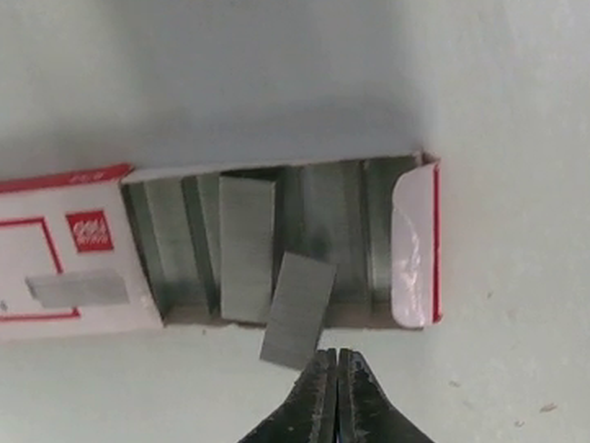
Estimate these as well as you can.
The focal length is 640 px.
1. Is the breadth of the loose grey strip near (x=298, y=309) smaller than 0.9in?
yes
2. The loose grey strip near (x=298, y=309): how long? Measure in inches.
1.0in
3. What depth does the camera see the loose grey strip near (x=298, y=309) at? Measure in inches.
5.9in
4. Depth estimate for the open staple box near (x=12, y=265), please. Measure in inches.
6.1in
